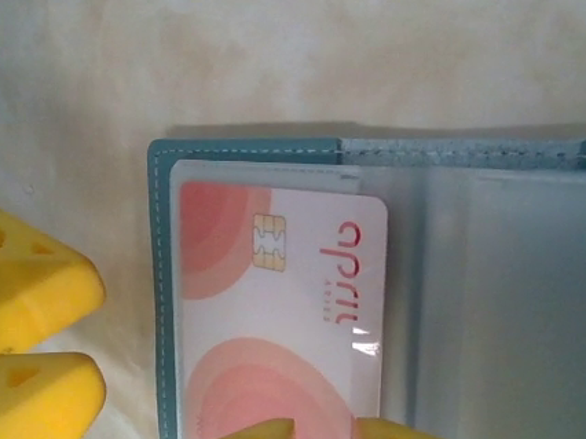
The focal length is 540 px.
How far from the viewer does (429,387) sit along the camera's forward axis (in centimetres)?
9.4

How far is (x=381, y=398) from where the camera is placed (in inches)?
3.90

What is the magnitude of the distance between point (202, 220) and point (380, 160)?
1.77 inches

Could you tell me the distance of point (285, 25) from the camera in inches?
4.57

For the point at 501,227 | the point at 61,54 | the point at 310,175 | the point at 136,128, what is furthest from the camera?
the point at 61,54

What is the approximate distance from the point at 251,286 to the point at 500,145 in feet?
0.19

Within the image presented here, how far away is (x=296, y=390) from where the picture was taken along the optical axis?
0.362 feet

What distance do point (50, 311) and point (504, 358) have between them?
11.6 cm

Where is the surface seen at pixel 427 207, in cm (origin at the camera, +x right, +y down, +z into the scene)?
(2.3, -0.2, 9.1)

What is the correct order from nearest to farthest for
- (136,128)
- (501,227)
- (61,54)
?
(501,227), (136,128), (61,54)

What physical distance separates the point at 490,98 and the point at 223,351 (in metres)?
0.08

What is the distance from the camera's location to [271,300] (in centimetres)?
11.3

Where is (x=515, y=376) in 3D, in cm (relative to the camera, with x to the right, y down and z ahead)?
(3.7, 2.6, 8.6)

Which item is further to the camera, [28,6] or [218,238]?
[28,6]

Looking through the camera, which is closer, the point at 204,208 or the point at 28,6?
the point at 204,208

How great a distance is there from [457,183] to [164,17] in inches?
3.56

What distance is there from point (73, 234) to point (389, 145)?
118 mm

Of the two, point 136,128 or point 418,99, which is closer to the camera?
point 418,99

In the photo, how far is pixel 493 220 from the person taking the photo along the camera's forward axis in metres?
0.09

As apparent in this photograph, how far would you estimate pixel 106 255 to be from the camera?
166 millimetres

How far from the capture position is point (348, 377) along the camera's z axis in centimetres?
10.2

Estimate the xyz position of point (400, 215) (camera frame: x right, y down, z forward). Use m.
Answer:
(0.019, -0.001, 0.094)

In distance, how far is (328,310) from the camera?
0.340 feet
